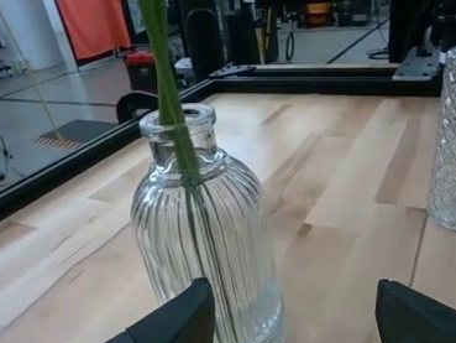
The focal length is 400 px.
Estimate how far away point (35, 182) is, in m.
0.406
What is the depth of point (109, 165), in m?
0.450
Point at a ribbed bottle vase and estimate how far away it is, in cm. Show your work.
Position in the image: (208, 259)
Edge pixels: (134, 231), (263, 207)
Span in the image = sqrt((263 - 134)^2 + (231 - 207)^2) = 131 px
Real span ≈ 5.8 cm
Depth = focal length * real span / span in the image = 400 * 5.8 / 131 = 17.7 cm
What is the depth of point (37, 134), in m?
3.389
